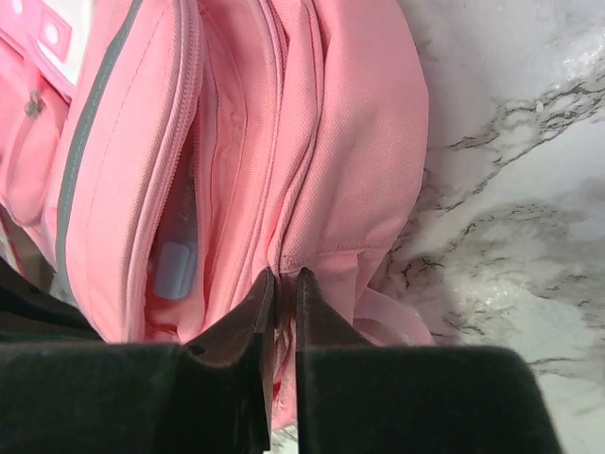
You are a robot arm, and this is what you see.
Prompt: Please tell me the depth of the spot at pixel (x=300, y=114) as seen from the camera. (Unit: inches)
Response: Maybe 5.1 inches.

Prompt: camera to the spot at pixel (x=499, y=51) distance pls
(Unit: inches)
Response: 6.1 inches or so.

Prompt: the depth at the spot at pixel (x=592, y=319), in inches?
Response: Close to 6.2 inches.

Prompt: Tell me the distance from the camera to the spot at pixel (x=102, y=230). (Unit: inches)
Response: It's 6.5 inches away.

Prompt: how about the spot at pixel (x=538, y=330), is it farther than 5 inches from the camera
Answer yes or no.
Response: Yes

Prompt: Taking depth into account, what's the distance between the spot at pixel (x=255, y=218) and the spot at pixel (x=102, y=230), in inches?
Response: Estimated: 2.8 inches.

